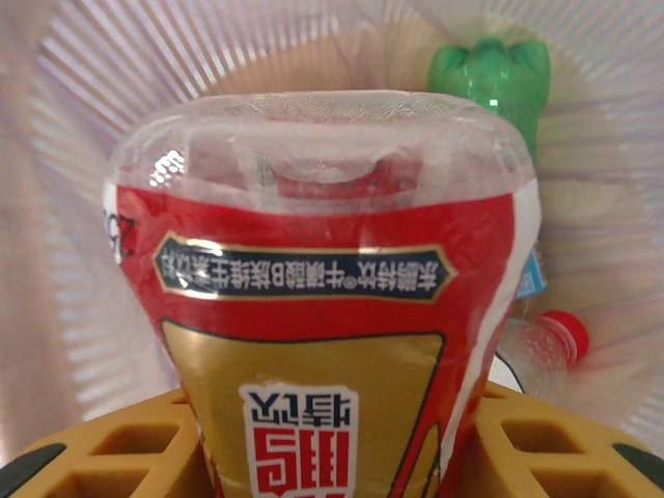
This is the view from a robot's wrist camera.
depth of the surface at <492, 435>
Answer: Depth: 6.5 centimeters.
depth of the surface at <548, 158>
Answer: Depth: 23.0 centimeters.
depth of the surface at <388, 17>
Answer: Depth: 21.8 centimeters.
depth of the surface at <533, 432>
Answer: Depth: 7.1 centimeters.
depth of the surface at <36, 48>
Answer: Depth: 13.4 centimeters.
